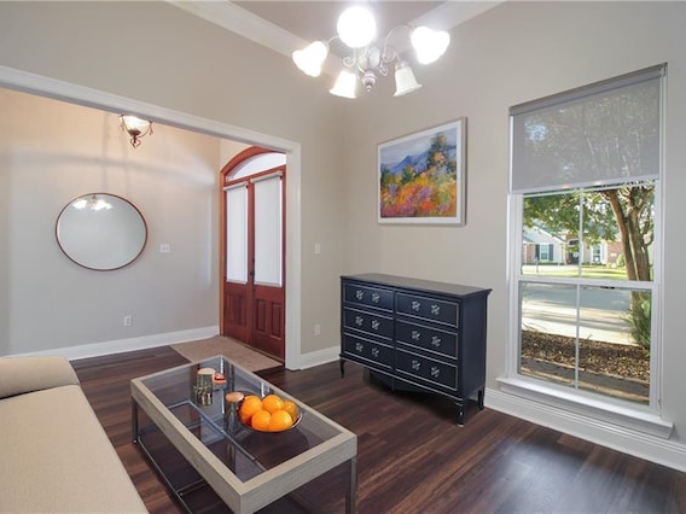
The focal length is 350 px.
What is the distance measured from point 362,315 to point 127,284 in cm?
287

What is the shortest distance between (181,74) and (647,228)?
342cm

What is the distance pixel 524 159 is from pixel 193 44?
2.74 m

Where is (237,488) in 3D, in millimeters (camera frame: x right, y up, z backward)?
(-366, -797, -1178)

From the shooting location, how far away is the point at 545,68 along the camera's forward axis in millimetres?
2436

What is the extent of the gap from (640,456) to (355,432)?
1.68 metres

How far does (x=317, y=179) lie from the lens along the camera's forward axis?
368 centimetres

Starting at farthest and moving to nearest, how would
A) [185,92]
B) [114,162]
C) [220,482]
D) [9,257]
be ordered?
[114,162]
[9,257]
[185,92]
[220,482]

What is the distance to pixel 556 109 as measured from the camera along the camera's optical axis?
95.5 inches

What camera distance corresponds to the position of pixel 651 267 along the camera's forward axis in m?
2.14

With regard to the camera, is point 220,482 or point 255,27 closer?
point 220,482

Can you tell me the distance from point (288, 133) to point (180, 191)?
1.88m

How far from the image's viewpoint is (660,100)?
205 cm

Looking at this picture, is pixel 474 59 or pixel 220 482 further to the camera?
pixel 474 59

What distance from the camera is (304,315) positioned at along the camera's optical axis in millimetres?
3606

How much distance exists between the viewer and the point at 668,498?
1.78 meters

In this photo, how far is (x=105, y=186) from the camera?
151 inches

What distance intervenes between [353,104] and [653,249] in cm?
288

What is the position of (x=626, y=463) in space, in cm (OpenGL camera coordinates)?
(162, -119, -205)

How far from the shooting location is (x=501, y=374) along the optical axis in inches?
107

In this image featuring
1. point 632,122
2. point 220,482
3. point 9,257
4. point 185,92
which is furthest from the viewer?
point 9,257

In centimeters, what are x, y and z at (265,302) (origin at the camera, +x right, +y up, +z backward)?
(-94, -54, -412)

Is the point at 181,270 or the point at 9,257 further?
the point at 181,270
